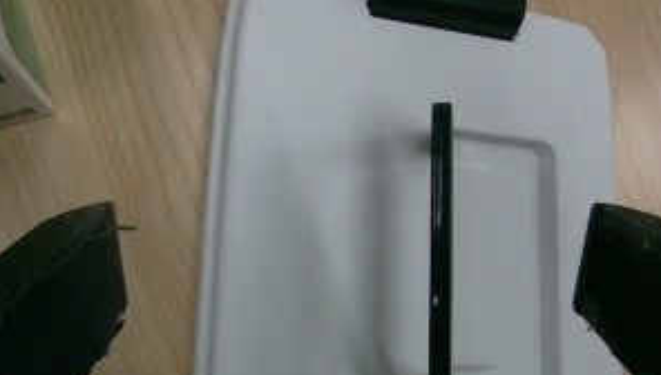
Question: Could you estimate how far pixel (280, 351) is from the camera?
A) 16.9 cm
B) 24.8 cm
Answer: A)

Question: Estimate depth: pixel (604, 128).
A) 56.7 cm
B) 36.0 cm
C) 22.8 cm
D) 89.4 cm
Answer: C)

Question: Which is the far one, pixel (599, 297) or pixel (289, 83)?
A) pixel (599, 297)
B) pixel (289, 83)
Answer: B)

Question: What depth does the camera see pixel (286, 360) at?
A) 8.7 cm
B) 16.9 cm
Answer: B)

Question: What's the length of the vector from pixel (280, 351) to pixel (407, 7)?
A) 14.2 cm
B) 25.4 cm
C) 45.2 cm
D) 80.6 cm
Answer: A)

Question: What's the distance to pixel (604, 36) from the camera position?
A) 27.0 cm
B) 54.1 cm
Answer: A)

